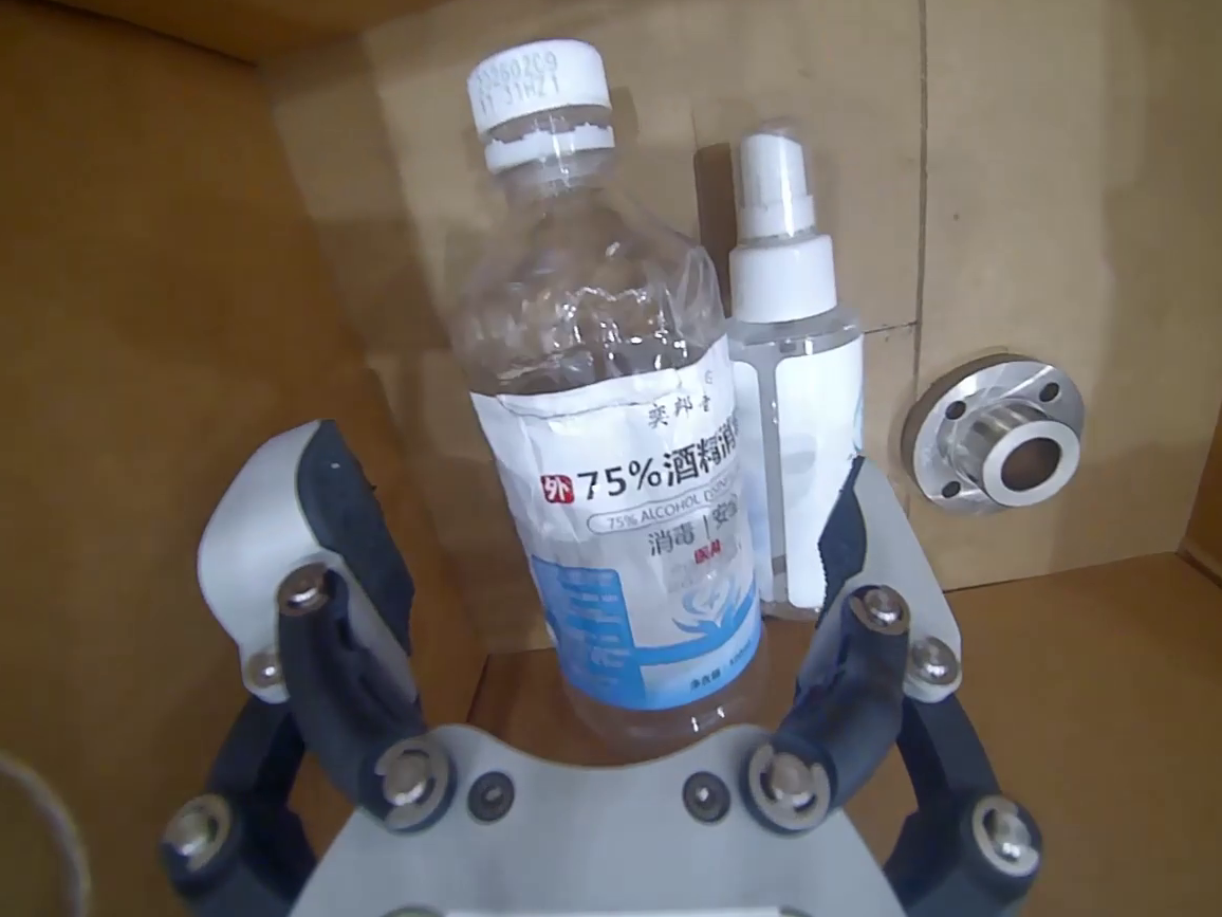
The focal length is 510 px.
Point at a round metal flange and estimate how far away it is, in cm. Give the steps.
Pixel: (992, 440)
Opposite edges: (900, 450), (1084, 417)
Span in the image = √((1084 − 900)² + (450 − 417)²) = 187 px
True span ≈ 5.9 cm
Depth = focal length × true span / span in the image = 510 × 5.9 / 187 = 16.1 cm
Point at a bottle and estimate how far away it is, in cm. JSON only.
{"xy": [588, 328], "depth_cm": 10.5}
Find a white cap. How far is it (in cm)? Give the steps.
Pixel: (776, 203)
Opposite edges: (766, 124), (778, 236)
Span in the image = √((778 − 766)² + (236 − 124)²) = 113 px
True span ≈ 2.6 cm
Depth = focal length × true span / span in the image = 510 × 2.6 / 113 = 11.7 cm
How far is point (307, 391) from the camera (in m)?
0.137
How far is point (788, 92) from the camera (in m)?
0.130
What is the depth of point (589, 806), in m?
0.055
